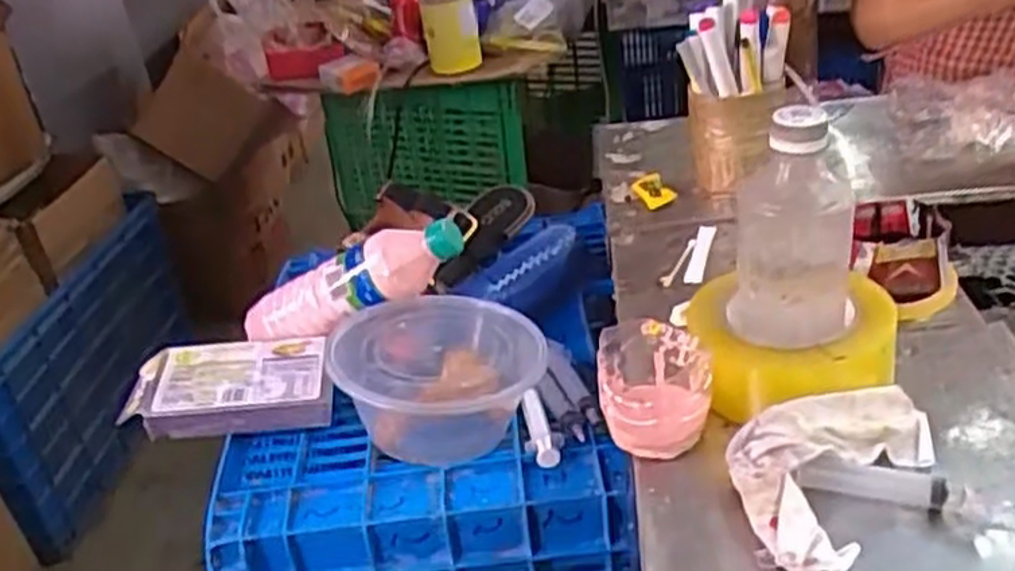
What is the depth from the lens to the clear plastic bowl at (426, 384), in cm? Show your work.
Edges: (326, 366), (547, 366)
Real size parallel to the image plane: about 17.6 cm
Apparent size = 547 - 326 = 221 px
Focal length: about 930 px
Distance from the camera = focal length * real size / apparent size = 930 * 17.6 / 221 = 74.1 cm
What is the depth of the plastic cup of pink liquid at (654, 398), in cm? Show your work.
Edges: (652, 319), (652, 459)
Real size parallel to the image plane: about 8.4 cm
Apparent size = 459 - 319 = 140 px
Distance from the camera = focal length * real size / apparent size = 930 * 8.4 / 140 = 55.8 cm
